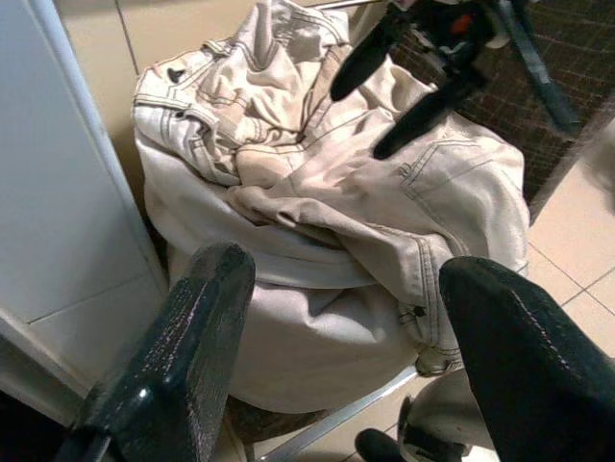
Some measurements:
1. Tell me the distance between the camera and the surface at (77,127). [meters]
0.269 meters
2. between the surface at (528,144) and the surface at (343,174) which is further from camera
The surface at (528,144)
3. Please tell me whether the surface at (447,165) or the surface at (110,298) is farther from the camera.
The surface at (110,298)
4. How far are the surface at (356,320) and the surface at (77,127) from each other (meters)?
0.251 meters
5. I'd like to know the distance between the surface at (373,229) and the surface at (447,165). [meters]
0.085 meters
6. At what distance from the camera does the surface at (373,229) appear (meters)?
0.295 meters
